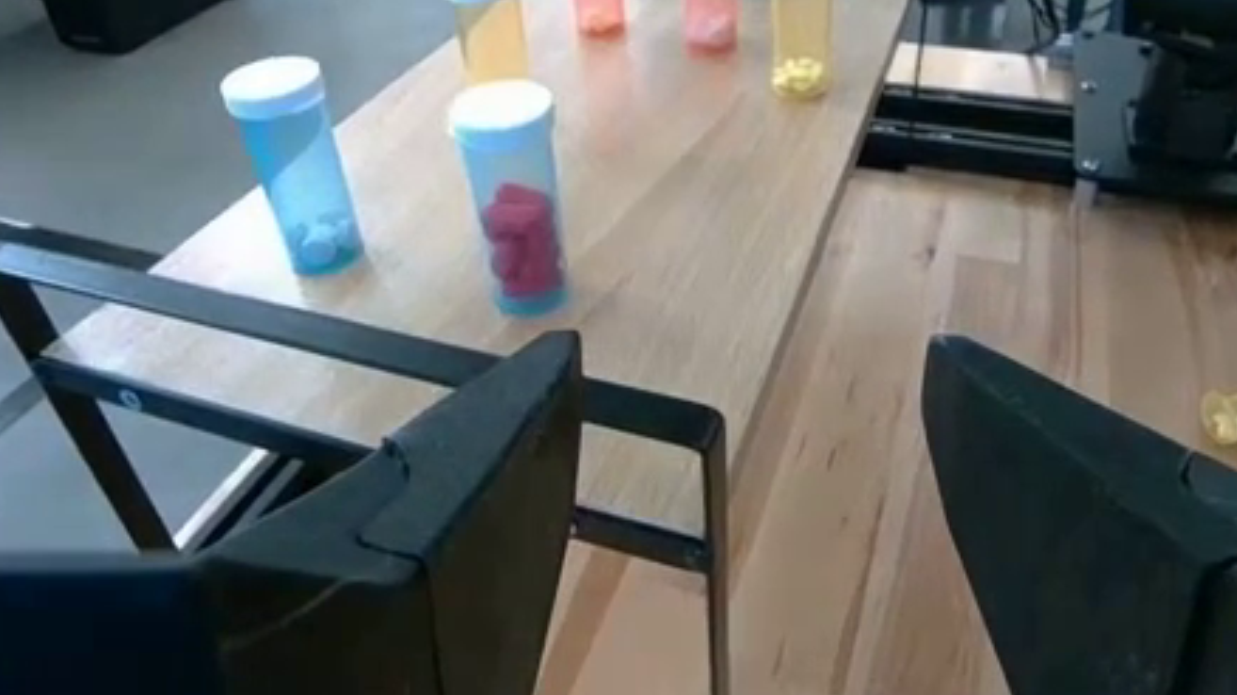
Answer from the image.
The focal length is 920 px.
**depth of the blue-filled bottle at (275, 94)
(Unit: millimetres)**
243 mm

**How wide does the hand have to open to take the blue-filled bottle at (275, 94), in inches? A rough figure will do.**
1 in

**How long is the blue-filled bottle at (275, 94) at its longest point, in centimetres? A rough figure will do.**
6 cm

